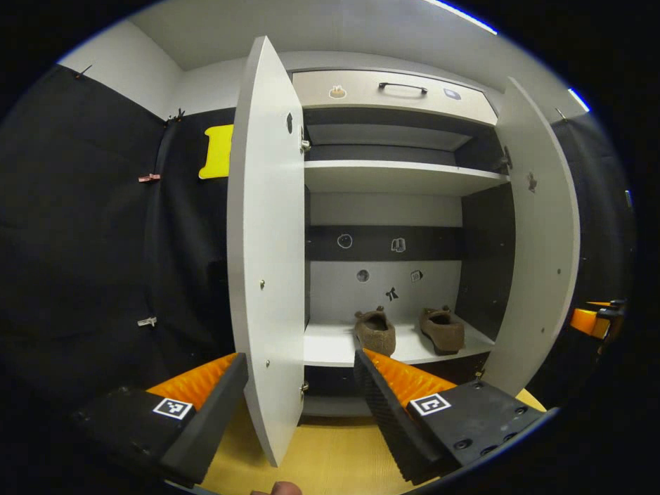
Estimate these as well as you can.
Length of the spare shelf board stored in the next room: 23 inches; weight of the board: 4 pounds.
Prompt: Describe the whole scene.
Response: A cabinet stands with both of its doors open, showing shelves inside and a drawer at the top. A pair of shoes sits on a lower shelf, and small stickers decorate the back panel and the drawer. Black gripper jaws with orange parts reach in from the bottom of the view, and dark fabric hangs at the sides.

Prompt: Report the depth value at the surface at (268, 209). [inches] No need to be exact. Just the number.
Response: 8

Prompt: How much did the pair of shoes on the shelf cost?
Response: The photo doesn't show what the shoes cost, so I can't tell.

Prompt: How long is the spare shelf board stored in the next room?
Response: 23 inches.

Prompt: what is distance of the surface at (319, 370) to the camera
[inches] No need to be exact. Just the number.
Response: 24

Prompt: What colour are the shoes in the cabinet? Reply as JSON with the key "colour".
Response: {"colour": "brown"}

Prompt: What's the z-distance of the stickers at (399, 245) from the camera? [inches] No need to be exact. Just the number.
Response: 26

